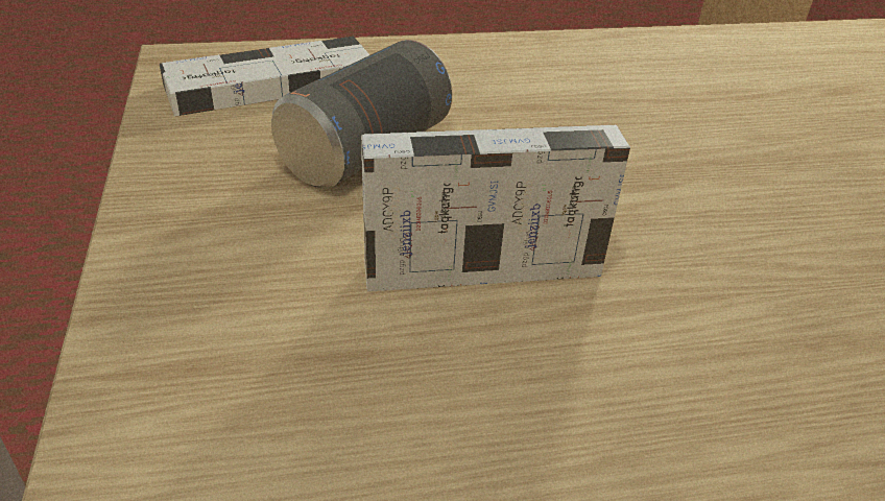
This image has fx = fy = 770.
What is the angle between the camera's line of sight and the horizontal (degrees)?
approximately 39°
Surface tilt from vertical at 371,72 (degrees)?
approximately 79°
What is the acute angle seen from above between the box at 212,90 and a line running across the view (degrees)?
approximately 24°
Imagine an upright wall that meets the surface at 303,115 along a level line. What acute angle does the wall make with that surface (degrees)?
approximately 1°
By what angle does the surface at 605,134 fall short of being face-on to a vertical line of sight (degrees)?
approximately 0°
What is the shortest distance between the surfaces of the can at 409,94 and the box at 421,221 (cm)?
approximately 6.6 cm
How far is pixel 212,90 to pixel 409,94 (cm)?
approximately 16.5 cm
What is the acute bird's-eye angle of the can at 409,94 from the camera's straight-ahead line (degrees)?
approximately 36°
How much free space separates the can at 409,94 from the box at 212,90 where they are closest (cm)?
approximately 4.2 cm
